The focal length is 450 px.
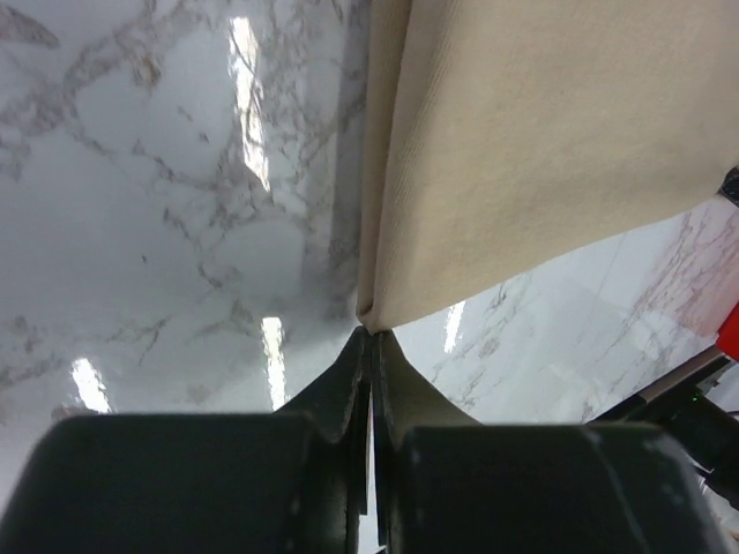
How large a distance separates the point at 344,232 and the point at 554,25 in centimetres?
7.8

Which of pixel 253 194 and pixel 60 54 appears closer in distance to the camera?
pixel 60 54

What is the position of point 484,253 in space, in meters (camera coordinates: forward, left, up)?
(0.152, -0.036, 0.009)

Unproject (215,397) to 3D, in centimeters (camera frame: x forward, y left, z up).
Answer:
(14.0, 5.0, -3.7)

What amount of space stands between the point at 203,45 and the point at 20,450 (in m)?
0.110

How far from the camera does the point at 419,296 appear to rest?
145 millimetres

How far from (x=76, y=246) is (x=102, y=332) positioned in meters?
0.024

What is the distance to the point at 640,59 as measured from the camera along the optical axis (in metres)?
0.141

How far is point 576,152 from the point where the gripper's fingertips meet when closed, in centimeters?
9.2

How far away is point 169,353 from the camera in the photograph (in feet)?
0.401

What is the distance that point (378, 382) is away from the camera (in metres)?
0.097

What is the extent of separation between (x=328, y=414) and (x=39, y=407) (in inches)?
3.25

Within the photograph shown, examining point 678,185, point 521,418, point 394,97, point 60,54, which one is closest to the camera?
point 60,54

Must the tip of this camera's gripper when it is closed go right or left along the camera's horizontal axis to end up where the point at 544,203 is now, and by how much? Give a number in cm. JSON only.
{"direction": "right", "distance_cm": 6.0}

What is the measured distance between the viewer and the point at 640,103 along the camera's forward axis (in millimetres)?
154

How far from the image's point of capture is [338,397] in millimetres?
87

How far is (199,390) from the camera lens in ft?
0.444

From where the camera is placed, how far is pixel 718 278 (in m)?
0.356

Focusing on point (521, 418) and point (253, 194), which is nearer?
point (253, 194)

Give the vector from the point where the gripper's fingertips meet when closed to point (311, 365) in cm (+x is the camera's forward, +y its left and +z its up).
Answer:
(0.6, 2.1, -1.1)

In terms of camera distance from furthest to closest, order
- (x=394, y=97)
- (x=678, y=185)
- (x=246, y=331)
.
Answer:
(x=678, y=185)
(x=246, y=331)
(x=394, y=97)

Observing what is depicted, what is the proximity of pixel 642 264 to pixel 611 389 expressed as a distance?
0.500ft

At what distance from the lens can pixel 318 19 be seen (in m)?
0.095

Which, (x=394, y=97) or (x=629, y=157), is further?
(x=629, y=157)

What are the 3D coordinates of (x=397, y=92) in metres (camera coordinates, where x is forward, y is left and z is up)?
(0.107, -0.005, 0.044)

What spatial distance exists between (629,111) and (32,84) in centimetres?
16.6

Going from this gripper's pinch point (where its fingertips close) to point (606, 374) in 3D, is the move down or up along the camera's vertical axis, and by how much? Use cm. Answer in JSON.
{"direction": "down", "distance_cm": 5.4}
